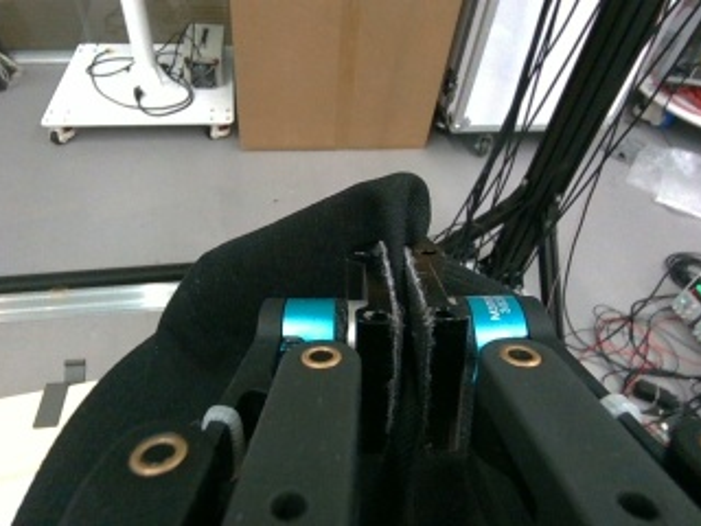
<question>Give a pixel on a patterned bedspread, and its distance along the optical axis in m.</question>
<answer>There isn't a patterned bedspread in this view.</answer>
